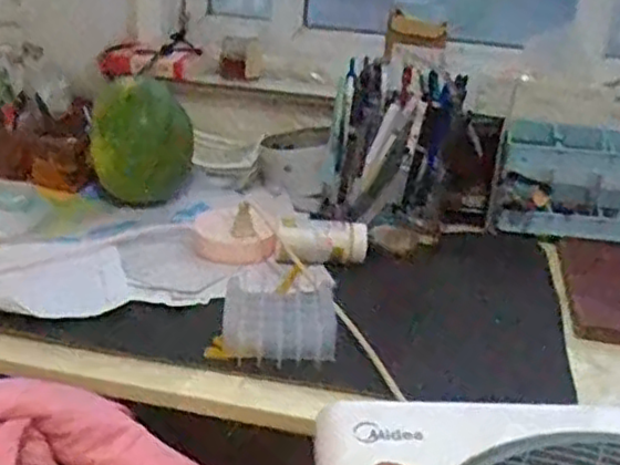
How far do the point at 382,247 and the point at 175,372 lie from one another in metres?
0.36

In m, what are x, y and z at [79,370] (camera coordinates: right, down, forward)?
(-0.211, 0.126, 0.694)

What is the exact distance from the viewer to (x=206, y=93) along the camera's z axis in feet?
3.92

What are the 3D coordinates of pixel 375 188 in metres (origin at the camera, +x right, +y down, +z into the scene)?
(0.078, -0.052, 0.897)

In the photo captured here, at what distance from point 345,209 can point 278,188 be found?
7.15 inches

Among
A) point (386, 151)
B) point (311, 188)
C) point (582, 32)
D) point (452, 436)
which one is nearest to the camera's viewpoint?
point (452, 436)

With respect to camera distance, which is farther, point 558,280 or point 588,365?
point 558,280

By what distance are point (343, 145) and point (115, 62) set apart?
0.51m

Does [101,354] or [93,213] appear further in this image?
[93,213]

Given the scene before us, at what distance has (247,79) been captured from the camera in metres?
1.21

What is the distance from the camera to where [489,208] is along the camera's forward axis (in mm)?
1007

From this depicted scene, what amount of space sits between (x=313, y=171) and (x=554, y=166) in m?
0.33

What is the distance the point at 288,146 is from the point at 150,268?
0.31 m

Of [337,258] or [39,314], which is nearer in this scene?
[39,314]

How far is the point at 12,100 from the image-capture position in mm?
1191

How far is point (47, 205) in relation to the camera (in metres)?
1.06

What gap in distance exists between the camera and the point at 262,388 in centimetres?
66.9

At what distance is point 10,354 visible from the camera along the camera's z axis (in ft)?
2.32

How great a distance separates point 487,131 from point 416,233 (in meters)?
0.16

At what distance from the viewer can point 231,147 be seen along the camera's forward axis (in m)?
1.19

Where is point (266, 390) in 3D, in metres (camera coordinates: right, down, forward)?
(-0.039, 0.139, 0.665)

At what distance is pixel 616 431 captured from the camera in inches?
21.65

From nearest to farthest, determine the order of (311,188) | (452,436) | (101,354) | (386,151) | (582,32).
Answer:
(452,436)
(101,354)
(386,151)
(311,188)
(582,32)
